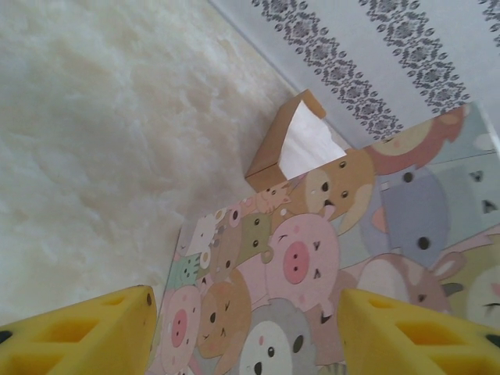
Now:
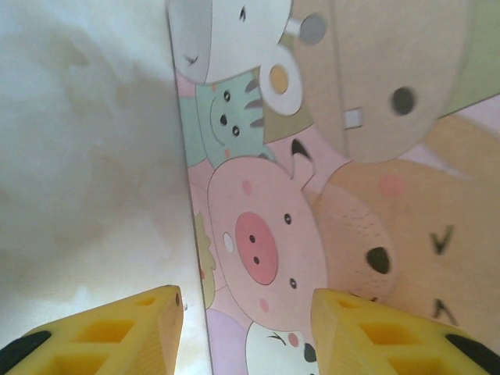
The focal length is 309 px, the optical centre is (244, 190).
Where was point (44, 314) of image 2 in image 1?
out of view
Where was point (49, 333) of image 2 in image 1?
on the gripper
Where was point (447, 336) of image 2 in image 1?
on the gripper
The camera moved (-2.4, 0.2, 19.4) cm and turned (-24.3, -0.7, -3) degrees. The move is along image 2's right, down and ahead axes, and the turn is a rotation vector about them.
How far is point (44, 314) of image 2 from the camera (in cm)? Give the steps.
In image 1: out of view, so can't triangulate
Depth by eye ≈ 10.1 cm
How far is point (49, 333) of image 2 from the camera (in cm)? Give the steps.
In image 1: it moves with the camera, so can't triangulate
Depth by eye ≈ 6.3 cm
